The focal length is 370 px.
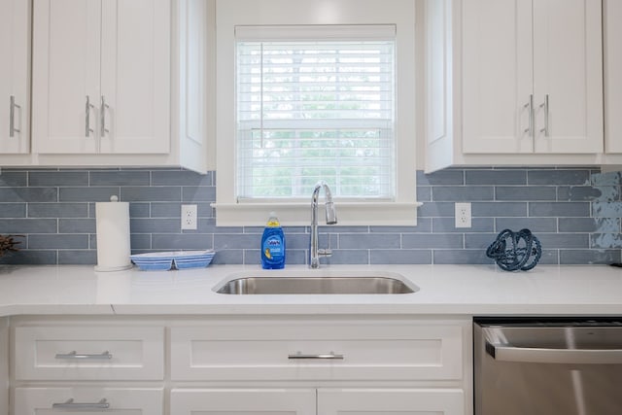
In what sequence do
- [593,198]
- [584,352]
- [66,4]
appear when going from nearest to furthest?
[584,352], [66,4], [593,198]

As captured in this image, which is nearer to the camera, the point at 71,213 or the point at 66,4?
the point at 66,4

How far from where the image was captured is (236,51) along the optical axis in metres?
1.84

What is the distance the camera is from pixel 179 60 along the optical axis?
4.86ft

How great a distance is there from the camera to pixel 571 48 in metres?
1.49

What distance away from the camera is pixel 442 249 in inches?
71.8

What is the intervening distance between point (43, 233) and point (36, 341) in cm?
88

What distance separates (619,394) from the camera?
107 centimetres

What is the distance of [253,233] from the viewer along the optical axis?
1838 millimetres

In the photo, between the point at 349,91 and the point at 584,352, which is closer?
the point at 584,352

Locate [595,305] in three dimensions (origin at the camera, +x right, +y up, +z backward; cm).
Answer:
(87, -30, -113)

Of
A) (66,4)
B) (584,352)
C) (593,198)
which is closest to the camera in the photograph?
(584,352)

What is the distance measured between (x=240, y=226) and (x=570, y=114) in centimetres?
151

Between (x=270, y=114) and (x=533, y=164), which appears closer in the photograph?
(x=533, y=164)

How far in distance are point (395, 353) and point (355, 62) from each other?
1367 mm

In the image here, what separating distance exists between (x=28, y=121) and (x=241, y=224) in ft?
3.15

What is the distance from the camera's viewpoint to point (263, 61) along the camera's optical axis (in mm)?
1847

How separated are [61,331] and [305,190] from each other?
1.13m

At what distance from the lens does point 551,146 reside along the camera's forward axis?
149 centimetres

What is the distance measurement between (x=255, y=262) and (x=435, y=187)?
0.97 meters

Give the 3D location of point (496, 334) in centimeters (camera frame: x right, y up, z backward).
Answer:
(55, -37, -109)

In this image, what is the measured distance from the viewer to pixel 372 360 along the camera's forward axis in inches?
45.1

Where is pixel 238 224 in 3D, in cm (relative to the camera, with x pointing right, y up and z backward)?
(-36, -8, -183)
